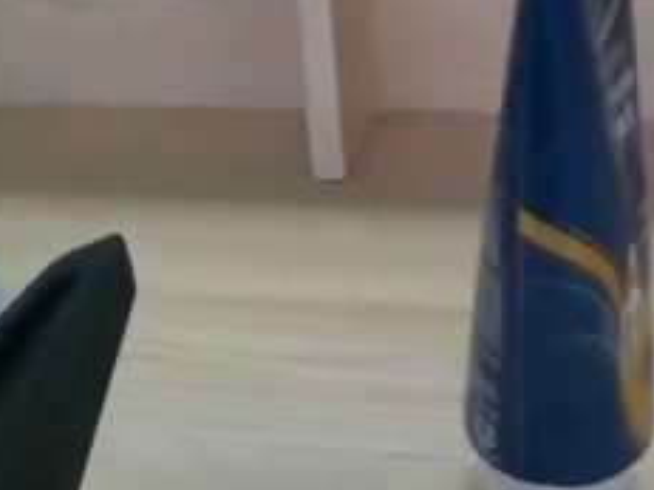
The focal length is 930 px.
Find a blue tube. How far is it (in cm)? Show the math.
Pixel: (561, 315)
Edges: (494, 168), (644, 168)
Size in the image = 644 − 494 = 150 px
Actual size ≈ 3.4 cm
Depth = focal length × actual size ÷ size in the image = 930 × 3.4 ÷ 150 = 21.1 cm
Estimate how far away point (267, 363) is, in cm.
38.0
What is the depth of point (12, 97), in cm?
66.1
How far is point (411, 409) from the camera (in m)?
0.35
